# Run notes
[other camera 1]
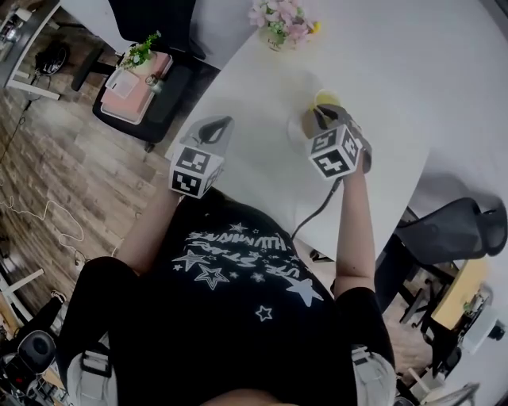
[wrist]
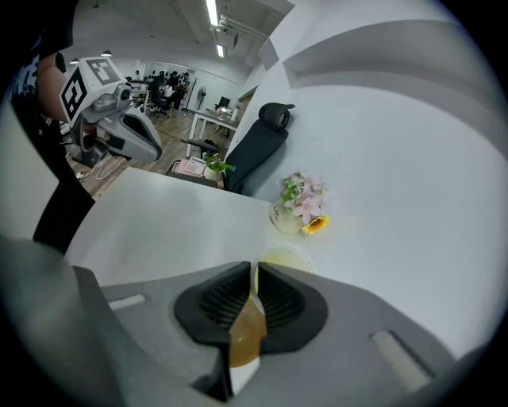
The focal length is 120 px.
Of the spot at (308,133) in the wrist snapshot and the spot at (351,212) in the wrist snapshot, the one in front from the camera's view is the spot at (351,212) in the wrist snapshot.
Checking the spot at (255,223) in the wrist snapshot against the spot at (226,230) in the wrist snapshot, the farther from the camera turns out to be the spot at (255,223) in the wrist snapshot.
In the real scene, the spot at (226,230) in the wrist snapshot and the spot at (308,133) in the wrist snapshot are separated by 53.2 centimetres, point to point.
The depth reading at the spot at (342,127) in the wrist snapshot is 32.9 centimetres.
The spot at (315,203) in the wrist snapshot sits 26.3 centimetres from the camera.
